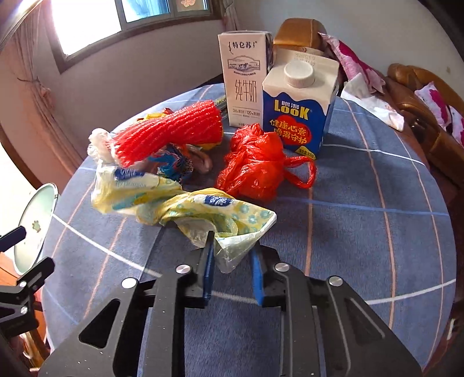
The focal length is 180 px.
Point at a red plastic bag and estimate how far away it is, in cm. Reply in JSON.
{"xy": [255, 162], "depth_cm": 13.7}
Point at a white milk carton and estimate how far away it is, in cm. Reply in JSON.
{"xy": [246, 78], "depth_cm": 17.6}
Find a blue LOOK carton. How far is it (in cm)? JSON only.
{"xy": [299, 110], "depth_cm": 15.8}
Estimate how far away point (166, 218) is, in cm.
11.6
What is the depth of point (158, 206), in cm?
12.1
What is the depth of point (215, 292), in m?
0.118
